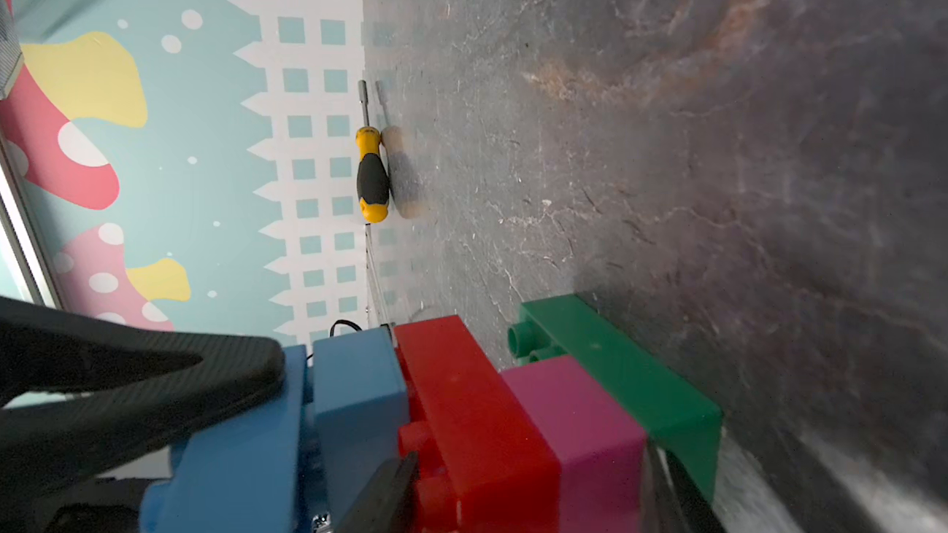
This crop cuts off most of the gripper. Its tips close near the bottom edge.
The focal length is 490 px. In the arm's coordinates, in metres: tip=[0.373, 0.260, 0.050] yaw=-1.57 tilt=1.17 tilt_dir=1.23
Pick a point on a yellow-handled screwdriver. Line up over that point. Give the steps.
Yellow-handled screwdriver: at (374, 184)
Going straight down, the gripper lands at: (525, 500)
Error right in the image ≈ -0.441 m
Error up in the image ≈ 0.022 m
Image right, in the arm's axes = (cos(yaw), sin(yaw)) = (cos(-1.57), sin(-1.57)) = (0.001, -1.000)
Image up, in the arm's axes = (-sin(yaw), cos(yaw)) = (1.000, 0.001)
Move = error right * image right + error up * image up = -0.441 * (0.001, -1.000) + 0.022 * (1.000, 0.001) = (0.022, 0.441) m
New position = tip + move = (0.373, 0.260) + (0.022, 0.441) = (0.395, 0.701) m
Length of the move = sqrt(0.022^2 + 0.441^2) = 0.442 m
Lined up before the move (within 0.02 m)? 0.442 >= 0.02, so no
